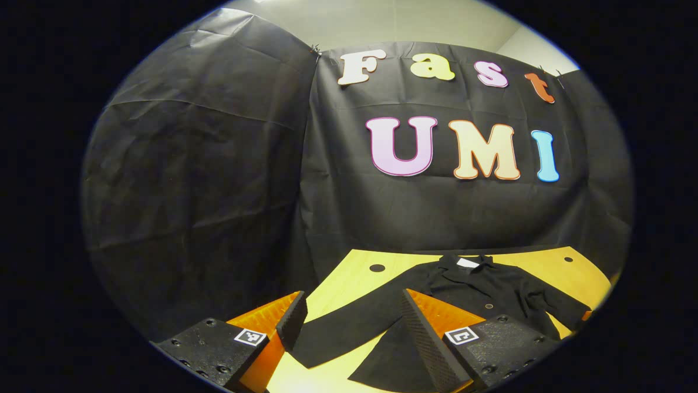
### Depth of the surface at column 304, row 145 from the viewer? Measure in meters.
0.907m

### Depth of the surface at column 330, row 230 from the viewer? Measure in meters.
0.932m

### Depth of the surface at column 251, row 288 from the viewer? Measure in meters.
0.532m

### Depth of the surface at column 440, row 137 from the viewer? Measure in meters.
0.695m

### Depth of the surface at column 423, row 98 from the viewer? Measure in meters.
0.721m

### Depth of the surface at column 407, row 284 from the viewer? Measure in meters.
0.407m

